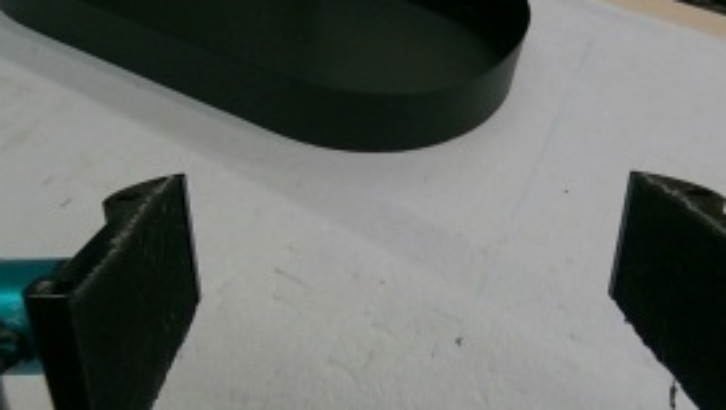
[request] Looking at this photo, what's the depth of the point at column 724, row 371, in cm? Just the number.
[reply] 8.1
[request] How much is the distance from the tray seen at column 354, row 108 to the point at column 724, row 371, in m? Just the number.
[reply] 0.168
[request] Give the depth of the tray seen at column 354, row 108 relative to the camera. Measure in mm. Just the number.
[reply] 227
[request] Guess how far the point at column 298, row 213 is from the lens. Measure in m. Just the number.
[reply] 0.216
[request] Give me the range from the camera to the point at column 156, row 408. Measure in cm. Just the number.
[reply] 16.1
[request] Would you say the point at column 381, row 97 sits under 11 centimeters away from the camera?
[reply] no
